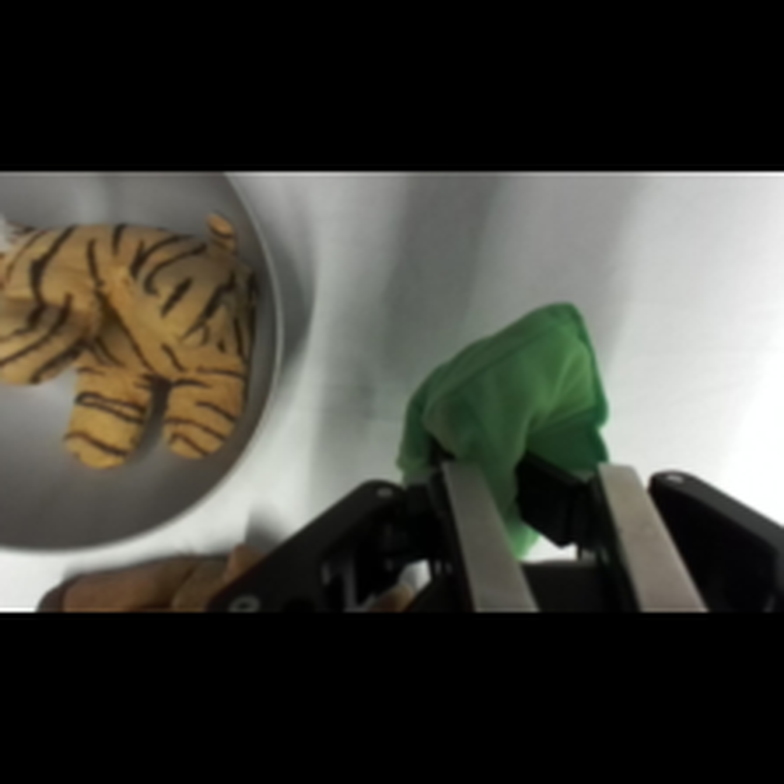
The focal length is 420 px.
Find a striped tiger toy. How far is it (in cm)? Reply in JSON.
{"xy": [155, 323], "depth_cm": 12.2}
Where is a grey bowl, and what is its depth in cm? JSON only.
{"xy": [47, 498], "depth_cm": 17.2}
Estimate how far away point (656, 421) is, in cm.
22.1
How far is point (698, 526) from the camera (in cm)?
10.0
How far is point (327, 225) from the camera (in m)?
0.19
